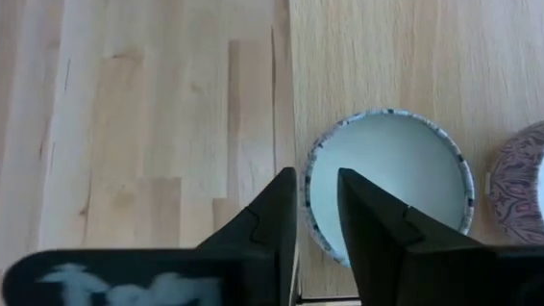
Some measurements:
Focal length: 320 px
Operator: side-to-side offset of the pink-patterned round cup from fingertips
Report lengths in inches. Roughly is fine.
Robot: right 3 inches
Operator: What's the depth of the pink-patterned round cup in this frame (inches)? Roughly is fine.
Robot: 4 inches
